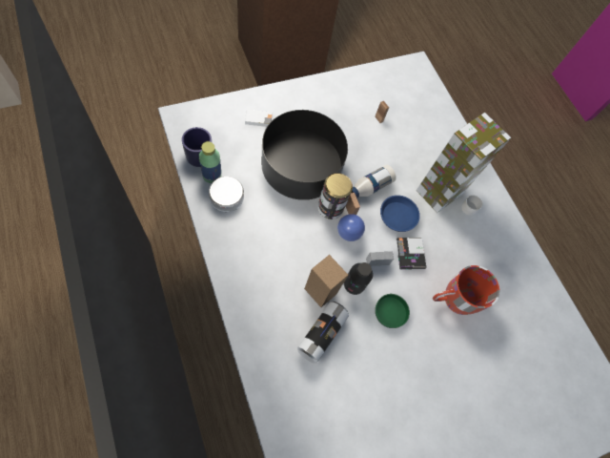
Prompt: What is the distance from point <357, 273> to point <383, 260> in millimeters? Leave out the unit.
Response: 111

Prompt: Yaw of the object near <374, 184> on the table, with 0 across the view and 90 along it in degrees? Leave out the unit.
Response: 33

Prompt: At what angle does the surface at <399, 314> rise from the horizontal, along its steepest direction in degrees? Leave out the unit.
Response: 1

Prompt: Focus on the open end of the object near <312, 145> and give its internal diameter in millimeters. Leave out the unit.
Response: 211

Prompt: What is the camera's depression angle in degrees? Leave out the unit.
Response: 65

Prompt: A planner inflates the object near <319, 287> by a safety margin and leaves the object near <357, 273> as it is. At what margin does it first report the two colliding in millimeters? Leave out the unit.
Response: 25

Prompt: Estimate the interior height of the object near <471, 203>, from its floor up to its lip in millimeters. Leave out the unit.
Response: 29

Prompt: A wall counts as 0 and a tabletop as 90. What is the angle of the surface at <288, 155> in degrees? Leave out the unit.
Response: 90

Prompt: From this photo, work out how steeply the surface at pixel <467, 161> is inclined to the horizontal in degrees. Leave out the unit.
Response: 90

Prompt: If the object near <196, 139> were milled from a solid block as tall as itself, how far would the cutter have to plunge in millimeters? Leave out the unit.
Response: 67

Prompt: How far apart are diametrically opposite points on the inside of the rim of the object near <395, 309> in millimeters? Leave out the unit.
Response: 76

